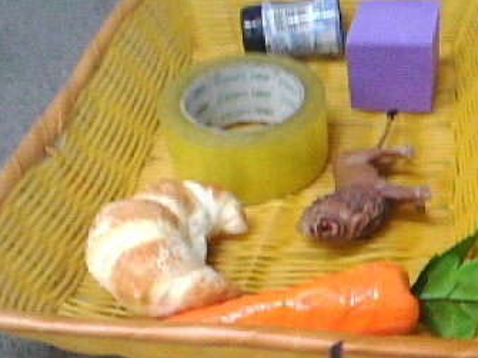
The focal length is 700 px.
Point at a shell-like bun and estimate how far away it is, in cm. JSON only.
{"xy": [147, 247], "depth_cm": 36.1}
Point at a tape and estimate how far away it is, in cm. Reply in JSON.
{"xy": [241, 119], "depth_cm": 51.6}
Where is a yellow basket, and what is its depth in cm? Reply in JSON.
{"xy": [10, 273], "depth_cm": 37.1}
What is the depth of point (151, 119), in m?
0.52
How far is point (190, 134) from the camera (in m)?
0.43
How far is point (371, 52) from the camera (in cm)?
48.1
